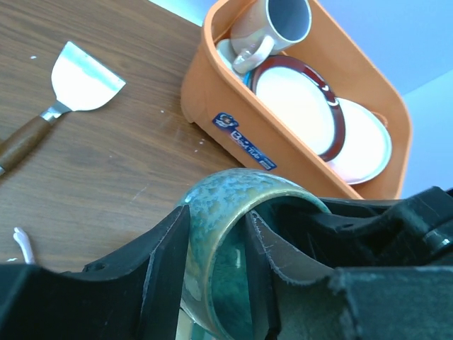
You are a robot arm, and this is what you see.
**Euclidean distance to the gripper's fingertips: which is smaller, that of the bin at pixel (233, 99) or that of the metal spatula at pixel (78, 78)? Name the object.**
the bin

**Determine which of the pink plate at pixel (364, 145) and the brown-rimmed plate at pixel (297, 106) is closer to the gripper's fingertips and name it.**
the brown-rimmed plate

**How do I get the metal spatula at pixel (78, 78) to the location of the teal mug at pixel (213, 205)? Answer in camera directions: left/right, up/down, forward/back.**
right 8.1 inches, then down 5.9 inches, then back 9.5 inches

